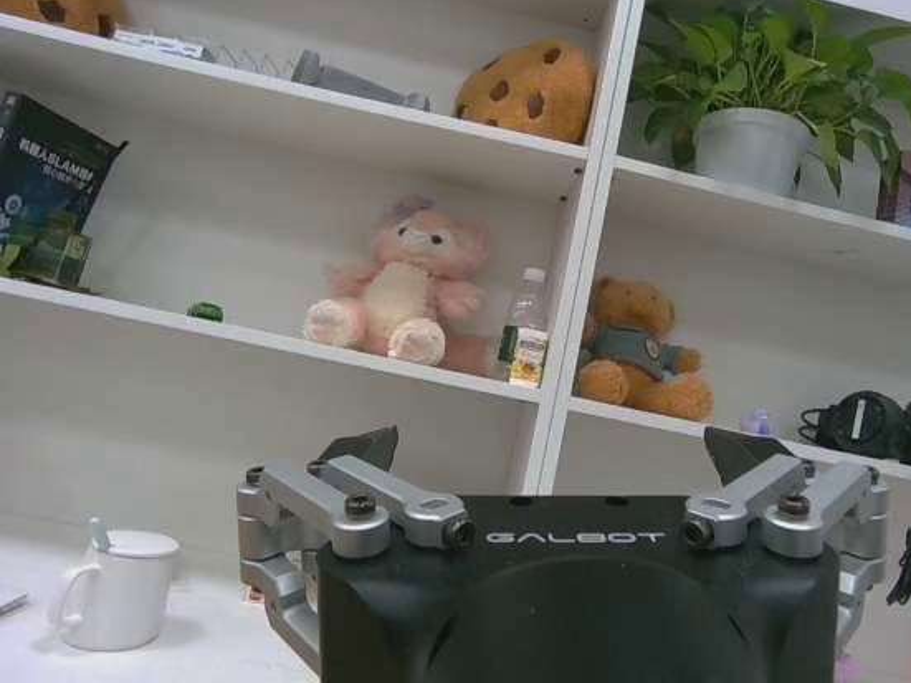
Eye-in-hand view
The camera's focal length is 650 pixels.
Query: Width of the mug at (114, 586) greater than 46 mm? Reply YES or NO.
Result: YES.
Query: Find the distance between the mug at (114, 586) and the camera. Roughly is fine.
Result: 0.65 m.
